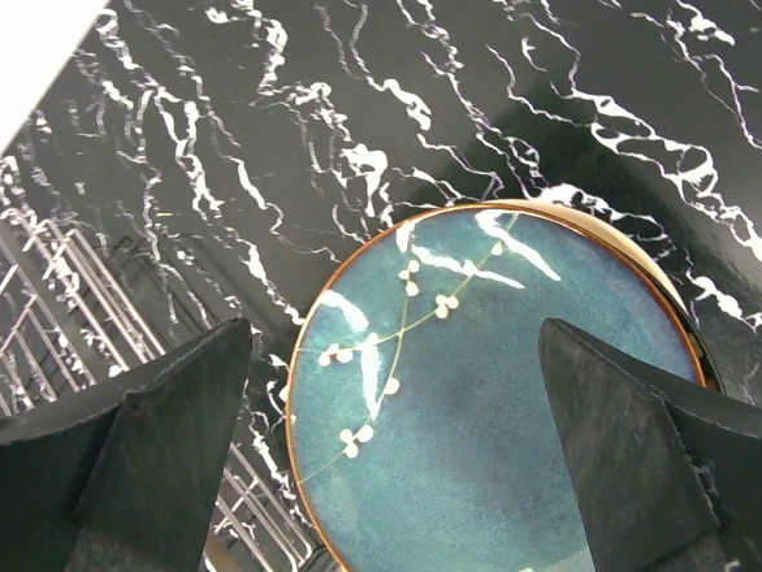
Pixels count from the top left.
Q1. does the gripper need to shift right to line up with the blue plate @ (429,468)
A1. yes

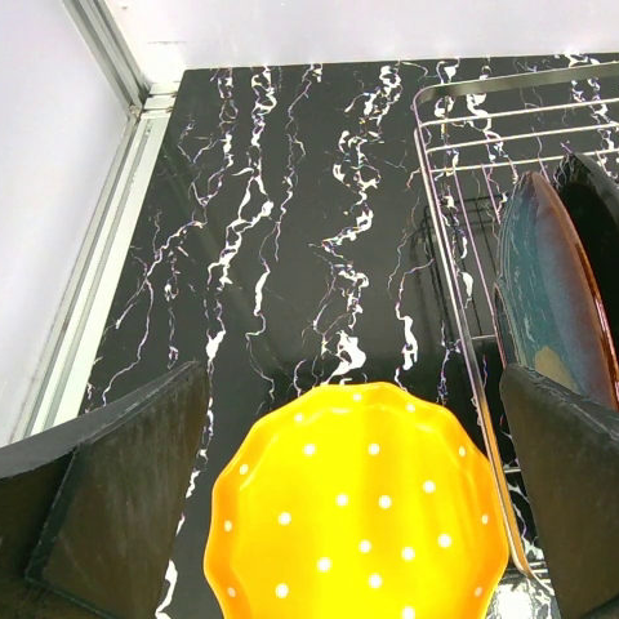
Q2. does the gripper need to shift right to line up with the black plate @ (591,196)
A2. yes

